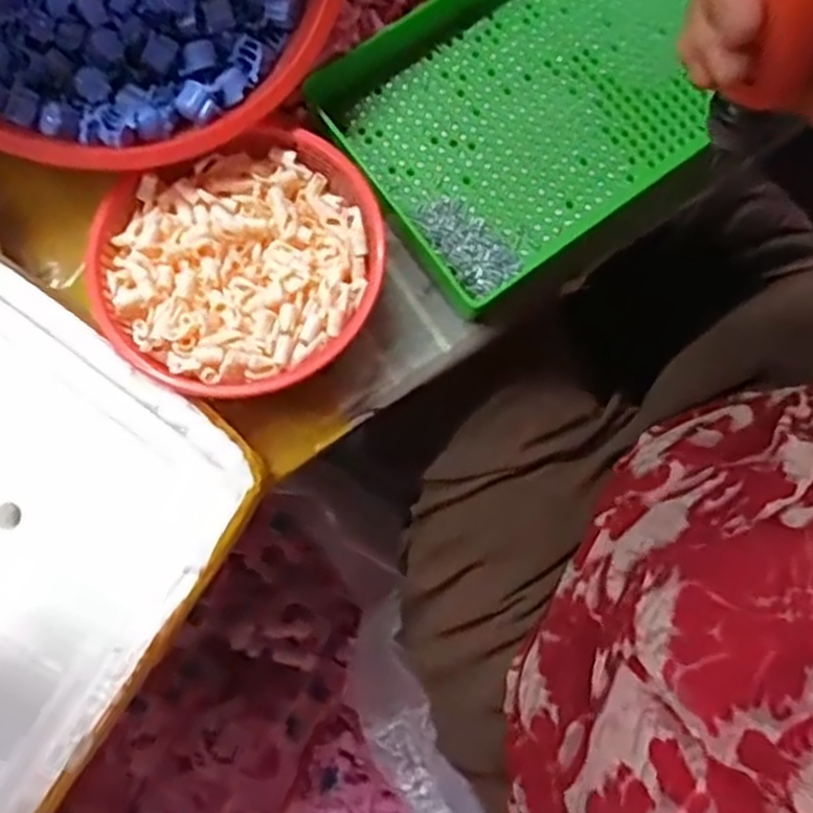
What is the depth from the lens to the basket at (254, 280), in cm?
39.3
